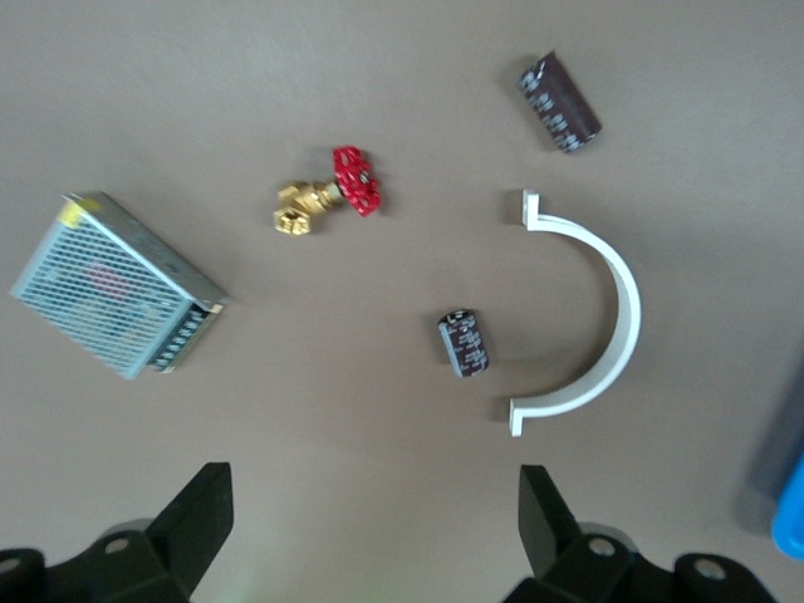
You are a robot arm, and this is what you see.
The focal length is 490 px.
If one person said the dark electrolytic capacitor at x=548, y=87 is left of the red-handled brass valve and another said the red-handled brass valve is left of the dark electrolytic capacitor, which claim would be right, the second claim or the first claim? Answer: The second claim.
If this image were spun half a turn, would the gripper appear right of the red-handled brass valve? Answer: No.
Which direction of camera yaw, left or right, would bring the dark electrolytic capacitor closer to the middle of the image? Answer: Right.
